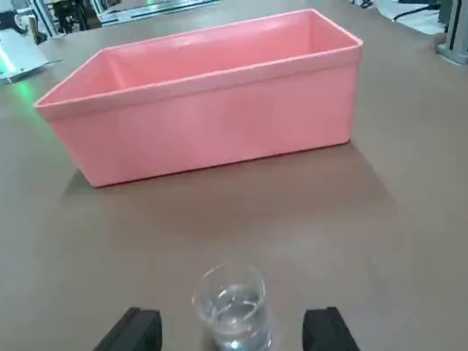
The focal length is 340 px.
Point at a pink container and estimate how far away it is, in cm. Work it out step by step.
Location: (211, 130)
Opposite edges: (49, 125), (357, 70)
Size in pixels = sqrt((357 - 49)^2 + (125 - 70)^2) = 313 px
Physical size ≈ 30.2 cm
Depth = focal length * physical size / size in pixels = 340 * 30.2 / 313 = 32.8 cm
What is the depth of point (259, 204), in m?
0.313
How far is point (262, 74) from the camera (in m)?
0.308
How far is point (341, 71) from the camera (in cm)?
31.4
